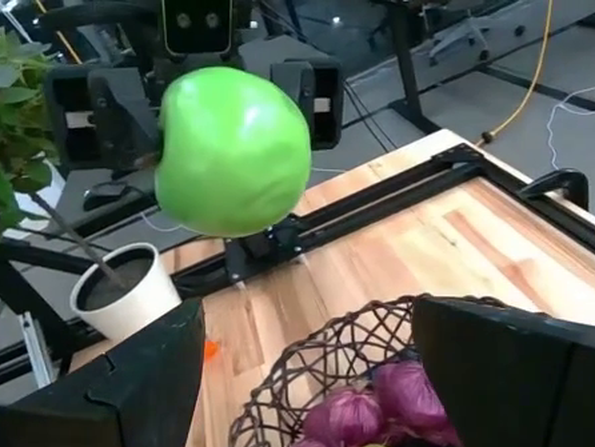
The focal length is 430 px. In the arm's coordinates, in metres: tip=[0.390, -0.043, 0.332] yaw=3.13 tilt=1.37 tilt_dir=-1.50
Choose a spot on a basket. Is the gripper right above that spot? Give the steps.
Basket: pixel (332, 350)
Going straight down, the gripper lands: below the image
Error right in the image: about -0.039 m
Error up in the image: about 0.211 m
Image right, in the arm's axes = (cos(yaw), sin(yaw)) = (cos(3.13), sin(3.13)) = (-1.000, 0.012)
Image up, in the arm's axes = (-sin(yaw), cos(yaw)) = (-0.012, -1.000)
Move = error right * image right + error up * image up = -0.039 * (-1.000, 0.012) + 0.211 * (-0.012, -1.000) = (0.036, -0.211) m
New position = tip + move = (0.390, -0.043) + (0.036, -0.211) = (0.426, -0.254) m
Distance to move = sqrt(0.036^2 + (-0.211)^2) = 0.214 m
Lined up (within 0.02 m)? 0.214 >= 0.02, so no
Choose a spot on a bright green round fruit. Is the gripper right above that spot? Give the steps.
Bright green round fruit: pixel (234, 151)
Going straight down, the gripper lands: below the image
Error right in the image: about -0.020 m
Error up in the image: about 0.084 m
Image right, in the arm's axes = (cos(yaw), sin(yaw)) = (cos(3.13), sin(3.13)) = (-1.000, 0.012)
Image up, in the arm's axes = (-sin(yaw), cos(yaw)) = (-0.012, -1.000)
Move = error right * image right + error up * image up = -0.020 * (-1.000, 0.012) + 0.084 * (-0.012, -1.000) = (0.019, -0.084) m
New position = tip + move = (0.390, -0.043) + (0.019, -0.084) = (0.409, -0.127) m
Distance to move = sqrt(0.019^2 + (-0.084)^2) = 0.086 m
Lined up (within 0.02 m)? 0.086 >= 0.02, so no
